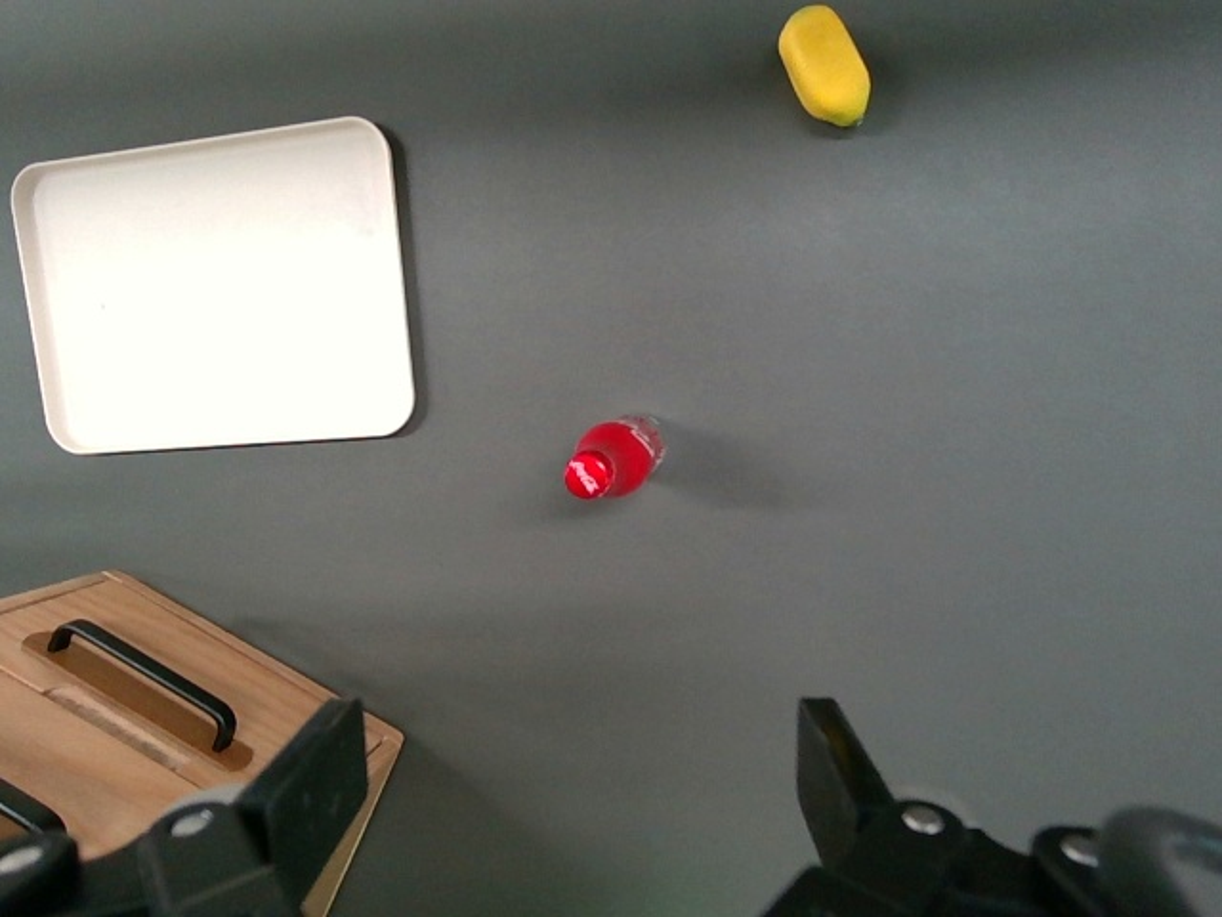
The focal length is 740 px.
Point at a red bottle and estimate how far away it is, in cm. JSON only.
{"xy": [611, 461], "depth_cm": 44.4}
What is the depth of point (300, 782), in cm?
11.6
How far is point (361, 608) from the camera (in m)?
0.677
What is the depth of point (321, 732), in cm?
12.7
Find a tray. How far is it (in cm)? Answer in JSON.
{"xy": [212, 287], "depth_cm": 65.6}
